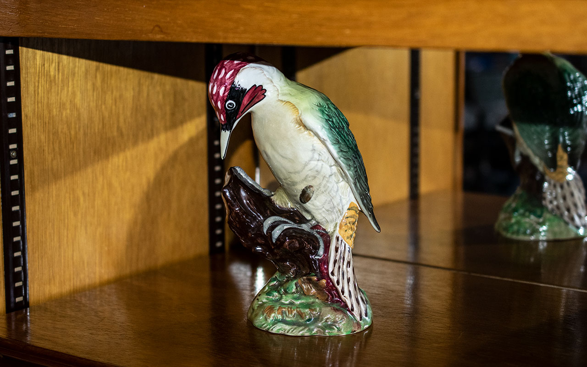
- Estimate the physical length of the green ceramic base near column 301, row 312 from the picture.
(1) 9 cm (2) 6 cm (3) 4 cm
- (1)
